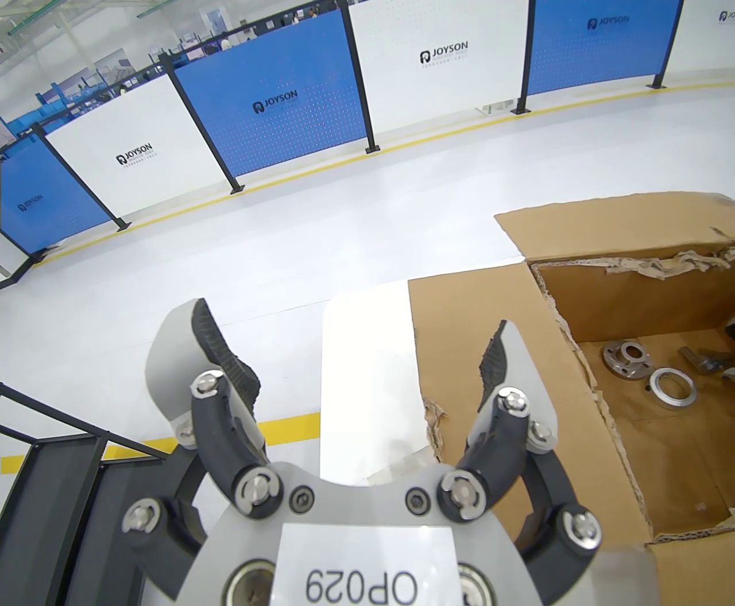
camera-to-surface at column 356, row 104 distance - 2.4 metres
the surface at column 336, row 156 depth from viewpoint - 2.7 metres
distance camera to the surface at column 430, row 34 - 2.1 metres
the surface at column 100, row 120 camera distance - 2.2 metres
